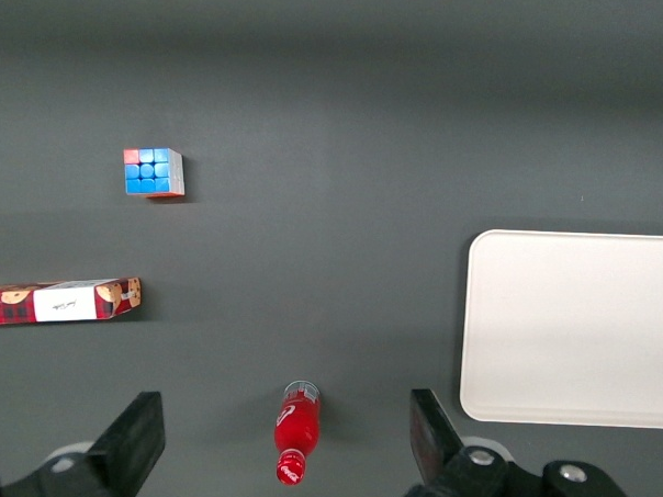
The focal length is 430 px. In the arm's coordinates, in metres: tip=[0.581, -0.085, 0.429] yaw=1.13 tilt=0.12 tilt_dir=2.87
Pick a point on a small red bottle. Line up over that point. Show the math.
Small red bottle: pixel (298, 431)
Going straight down, the gripper lands at: (311, 280)
Error right in the image ≈ -0.013 m
Error up in the image ≈ -0.146 m
Image right, in the arm's axes = (cos(yaw), sin(yaw)) = (cos(1.13), sin(1.13)) = (0.427, 0.904)
Image up, in the arm's axes = (-sin(yaw), cos(yaw)) = (-0.904, 0.427)
Move = error right · image right + error up · image up = -0.013 · (0.427, 0.904) + (-0.146) · (-0.904, 0.427) = (0.126, -0.074) m
Target = tip + move = (0.581, -0.085) + (0.126, -0.074) = (0.707, -0.159) m
Length of the move = √(0.126² + (-0.074)²) = 0.146 m
Lined up to begin with (within 0.02 m)? 0.146 ≥ 0.02, so no
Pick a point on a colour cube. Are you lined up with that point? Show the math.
Colour cube: pixel (155, 171)
Going straight down, the gripper lands at: (311, 280)
Error right in the image ≈ -0.190 m
Error up in the image ≈ 0.144 m
Image right, in the arm's axes = (cos(yaw), sin(yaw)) = (cos(1.13), sin(1.13)) = (0.427, 0.904)
Image up, in the arm's axes = (-sin(yaw), cos(yaw)) = (-0.904, 0.427)
Move = error right · image right + error up · image up = -0.190 · (0.427, 0.904) + 0.144 · (-0.904, 0.427) = (-0.211, -0.110) m
Target = tip + move = (0.581, -0.085) + (-0.211, -0.110) = (0.370, -0.195) m
Length of the move = √((-0.211)² + (-0.110)²) = 0.238 m
Lined up (within 0.02 m)? 0.238 ≥ 0.02, so no
